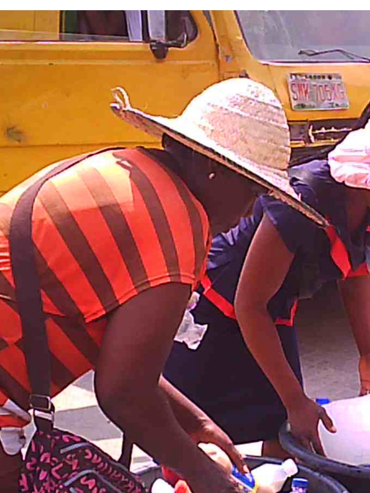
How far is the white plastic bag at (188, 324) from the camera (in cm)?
291.0
